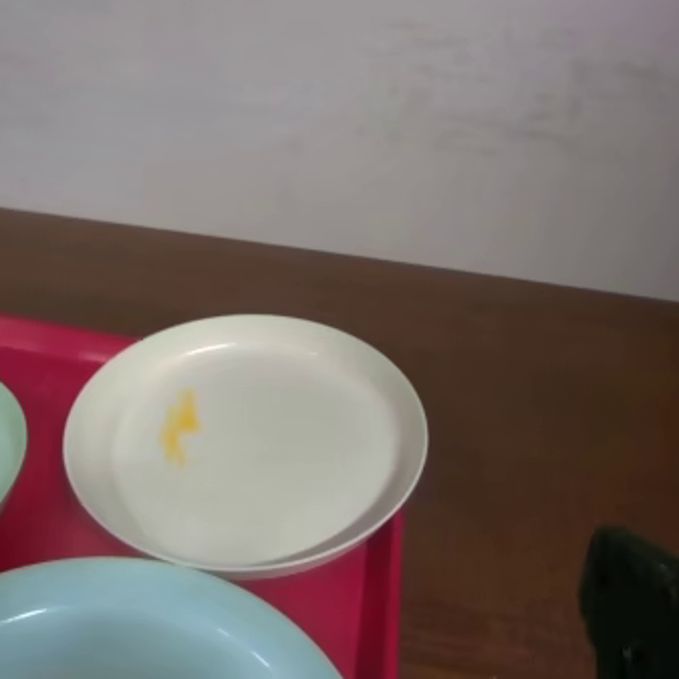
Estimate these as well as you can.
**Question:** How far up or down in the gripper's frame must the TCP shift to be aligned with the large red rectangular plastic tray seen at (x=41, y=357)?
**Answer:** down: 13.3cm

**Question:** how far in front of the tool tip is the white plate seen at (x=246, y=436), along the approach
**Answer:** about 22.7cm

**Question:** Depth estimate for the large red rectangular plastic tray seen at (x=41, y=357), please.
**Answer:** about 43.0cm

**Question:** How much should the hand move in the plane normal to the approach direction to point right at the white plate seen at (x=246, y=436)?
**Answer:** left: 1.2cm / down: 13.9cm

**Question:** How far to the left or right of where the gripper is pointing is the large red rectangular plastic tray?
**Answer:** left: 15.0cm

